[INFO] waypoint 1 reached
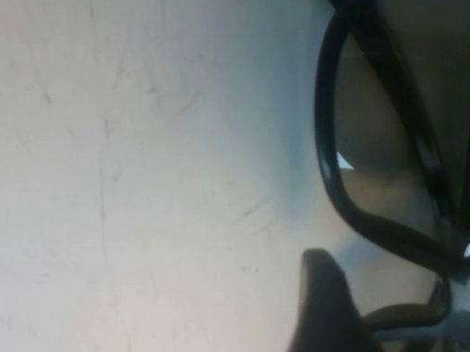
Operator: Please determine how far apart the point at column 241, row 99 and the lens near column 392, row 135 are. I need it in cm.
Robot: 4.0 centimetres
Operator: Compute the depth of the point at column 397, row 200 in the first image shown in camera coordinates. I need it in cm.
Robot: 14.8 centimetres
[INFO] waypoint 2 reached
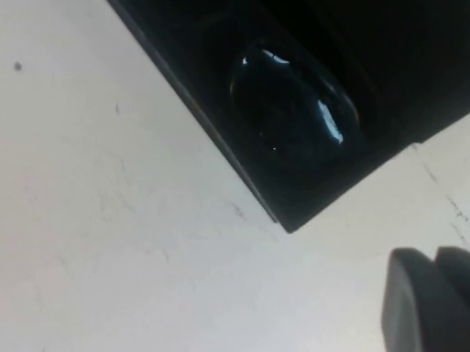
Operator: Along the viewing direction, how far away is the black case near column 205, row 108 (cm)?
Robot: 22.4 centimetres
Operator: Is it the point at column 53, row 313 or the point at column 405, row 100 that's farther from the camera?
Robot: the point at column 53, row 313
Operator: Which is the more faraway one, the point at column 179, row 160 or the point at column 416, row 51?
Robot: the point at column 179, row 160
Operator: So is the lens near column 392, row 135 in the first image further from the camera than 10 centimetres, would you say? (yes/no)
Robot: yes
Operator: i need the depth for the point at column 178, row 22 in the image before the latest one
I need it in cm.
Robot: 12.9 centimetres
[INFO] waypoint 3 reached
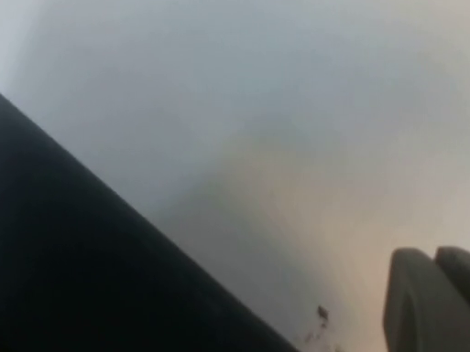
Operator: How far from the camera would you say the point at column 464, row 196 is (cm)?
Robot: 18.6 centimetres
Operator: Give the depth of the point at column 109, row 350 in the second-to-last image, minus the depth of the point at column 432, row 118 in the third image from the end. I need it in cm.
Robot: 13.3 centimetres
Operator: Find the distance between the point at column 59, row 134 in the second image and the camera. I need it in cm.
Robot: 26.2 centimetres
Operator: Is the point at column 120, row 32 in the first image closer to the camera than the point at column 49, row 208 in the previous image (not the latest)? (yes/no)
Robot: yes
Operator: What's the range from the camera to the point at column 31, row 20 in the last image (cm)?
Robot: 25.3 centimetres
